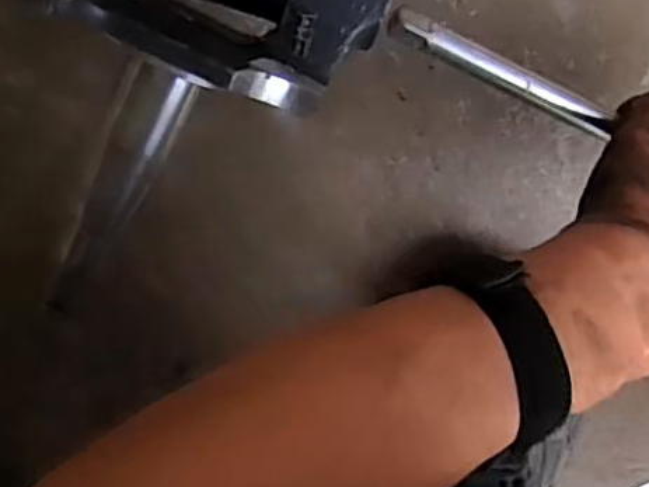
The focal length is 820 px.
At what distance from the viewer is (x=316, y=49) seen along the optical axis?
33.8 cm

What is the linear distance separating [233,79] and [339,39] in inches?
1.97

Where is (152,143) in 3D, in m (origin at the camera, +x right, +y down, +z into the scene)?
(-0.077, -0.046, 0.365)

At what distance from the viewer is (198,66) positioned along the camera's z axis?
318 mm

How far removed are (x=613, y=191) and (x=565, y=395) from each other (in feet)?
0.330

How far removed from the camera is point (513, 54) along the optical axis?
45.6cm

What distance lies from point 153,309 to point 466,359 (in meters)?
0.284

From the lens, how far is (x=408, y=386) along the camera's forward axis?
0.874ft

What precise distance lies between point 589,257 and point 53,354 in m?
0.347

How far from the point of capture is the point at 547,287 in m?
0.296

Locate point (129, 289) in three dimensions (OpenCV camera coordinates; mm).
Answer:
(-119, 26, 512)

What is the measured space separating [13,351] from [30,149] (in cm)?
12.7

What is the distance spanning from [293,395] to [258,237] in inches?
10.32

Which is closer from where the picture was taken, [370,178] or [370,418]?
[370,418]

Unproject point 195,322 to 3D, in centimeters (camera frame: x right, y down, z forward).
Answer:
(-8.0, 4.6, 52.0)

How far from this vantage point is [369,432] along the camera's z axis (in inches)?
10.20

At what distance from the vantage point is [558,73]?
45.8 cm

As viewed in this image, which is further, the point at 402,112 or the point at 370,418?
the point at 402,112

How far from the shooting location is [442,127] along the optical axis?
47.3 centimetres

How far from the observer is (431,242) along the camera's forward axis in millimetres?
494
